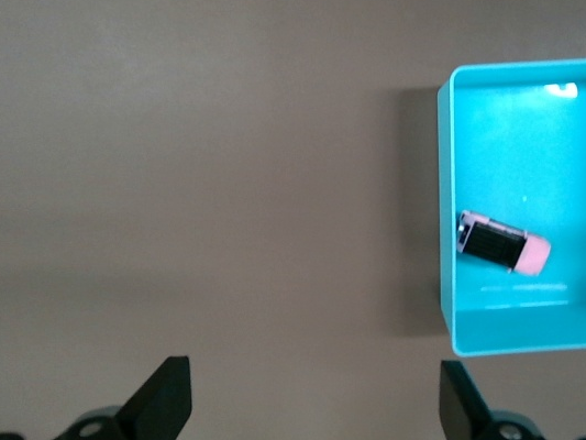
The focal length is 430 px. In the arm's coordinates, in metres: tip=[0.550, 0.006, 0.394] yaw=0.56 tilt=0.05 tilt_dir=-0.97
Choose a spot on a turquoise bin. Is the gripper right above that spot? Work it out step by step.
Turquoise bin: pixel (445, 213)
Spot straight below the gripper: (334, 209)
Gap right in the picture ≈ 0.132 m
Gap up in the picture ≈ 0.001 m
Picture right, in the arm's axes = (cos(yaw), sin(yaw)) = (cos(0.56), sin(0.56)) = (0.847, 0.531)
Picture up, in the arm's axes = (-sin(yaw), cos(yaw)) = (-0.531, 0.847)
Move = gap right × picture right + gap up × picture up = 0.132 × (0.847, 0.531) + 0.001 × (-0.531, 0.847) = (0.111, 0.071) m
New position = tip + move = (0.550, 0.006) + (0.111, 0.071) = (0.661, 0.077) m
Length of the move = √(0.111² + 0.071²) = 0.132 m
Lined up (within 0.02 m)? 0.132 ≥ 0.02, so no
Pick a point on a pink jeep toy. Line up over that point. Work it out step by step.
Pink jeep toy: pixel (504, 243)
Spot straight below the gripper: (334, 209)
Gap right in the picture ≈ 0.206 m
Gap up in the picture ≈ -0.037 m
Picture right, in the arm's axes = (cos(yaw), sin(yaw)) = (cos(0.56), sin(0.56)) = (0.847, 0.531)
Picture up, in the arm's axes = (-sin(yaw), cos(yaw)) = (-0.531, 0.847)
Move = gap right × picture right + gap up × picture up = 0.206 × (0.847, 0.531) + (-0.037) × (-0.531, 0.847) = (0.194, 0.078) m
New position = tip + move = (0.550, 0.006) + (0.194, 0.078) = (0.744, 0.084) m
Length of the move = √(0.194² + 0.078²) = 0.209 m
Lined up before moving (within 0.02 m)? 0.209 ≥ 0.02, so no
